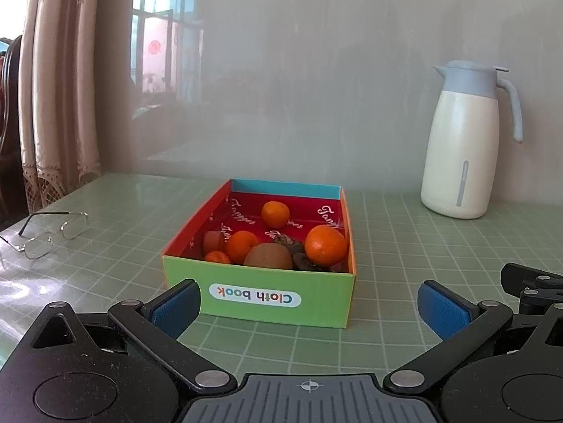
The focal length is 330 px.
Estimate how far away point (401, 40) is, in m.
0.56
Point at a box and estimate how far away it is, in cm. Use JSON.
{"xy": [274, 295], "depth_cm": 26.4}
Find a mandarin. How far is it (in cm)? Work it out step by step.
Position in the image: (326, 245)
Opposite edges: (310, 230), (340, 260)
Apparent size = √((340 - 310)² + (260 - 230)²) = 42 px
True size ≈ 4.1 cm
Distance = focal length · true size / apparent size = 330 · 4.1 / 42 = 32.2 cm
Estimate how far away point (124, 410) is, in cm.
4.5
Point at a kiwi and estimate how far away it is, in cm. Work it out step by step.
Position in the image: (269, 255)
Opposite edges: (248, 253), (291, 257)
Apparent size = √((291 - 248)² + (257 - 253)²) = 43 px
True size ≈ 4.1 cm
Distance = focal length · true size / apparent size = 330 · 4.1 / 43 = 31.5 cm
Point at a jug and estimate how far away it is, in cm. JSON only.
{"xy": [462, 151], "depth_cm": 49.2}
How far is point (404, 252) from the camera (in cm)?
41.6
